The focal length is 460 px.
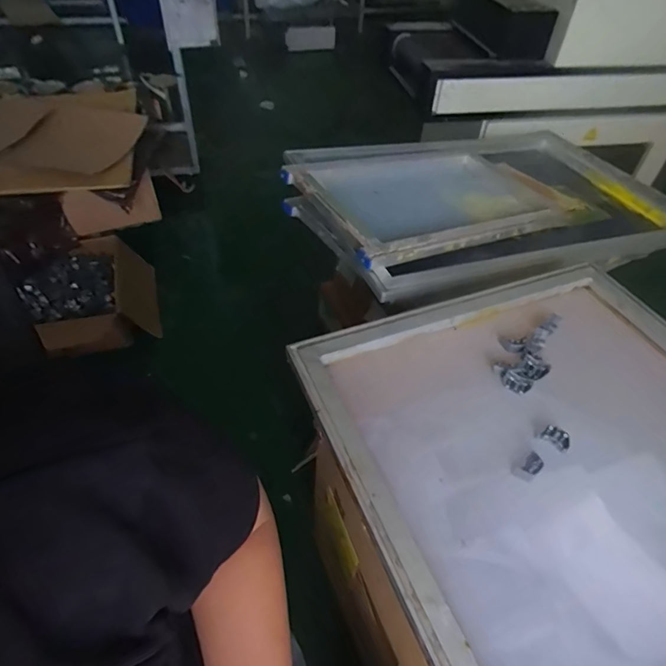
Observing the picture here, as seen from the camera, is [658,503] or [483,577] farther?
[658,503]

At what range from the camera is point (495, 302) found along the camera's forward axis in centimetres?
76.2

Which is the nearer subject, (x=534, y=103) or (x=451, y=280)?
(x=451, y=280)

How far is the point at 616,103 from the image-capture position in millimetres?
1542

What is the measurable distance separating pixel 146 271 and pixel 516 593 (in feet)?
4.904

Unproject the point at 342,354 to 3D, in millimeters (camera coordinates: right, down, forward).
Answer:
(15, 32, 682)

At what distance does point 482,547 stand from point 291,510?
720mm

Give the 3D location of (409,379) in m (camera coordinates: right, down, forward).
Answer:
(0.131, 0.079, 0.778)

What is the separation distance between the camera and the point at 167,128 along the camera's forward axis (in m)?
1.982

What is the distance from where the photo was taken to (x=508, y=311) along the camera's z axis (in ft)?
2.486

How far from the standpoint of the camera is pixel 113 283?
159.9 cm

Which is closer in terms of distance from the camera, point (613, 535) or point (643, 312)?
point (613, 535)

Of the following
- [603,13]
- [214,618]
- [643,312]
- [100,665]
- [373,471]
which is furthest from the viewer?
[603,13]

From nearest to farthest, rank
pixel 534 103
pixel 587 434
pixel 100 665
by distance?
pixel 100 665 → pixel 587 434 → pixel 534 103

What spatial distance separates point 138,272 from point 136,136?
551 millimetres

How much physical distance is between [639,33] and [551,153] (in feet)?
1.382

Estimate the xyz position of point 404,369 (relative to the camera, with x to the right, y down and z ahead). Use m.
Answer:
(0.122, 0.062, 0.774)

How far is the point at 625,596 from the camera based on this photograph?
58.0 cm

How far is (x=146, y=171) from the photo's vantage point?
5.789 ft

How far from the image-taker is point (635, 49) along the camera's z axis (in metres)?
1.401

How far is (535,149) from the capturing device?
1439 mm

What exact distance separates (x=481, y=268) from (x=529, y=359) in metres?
0.266

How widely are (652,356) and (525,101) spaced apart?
1.145 m
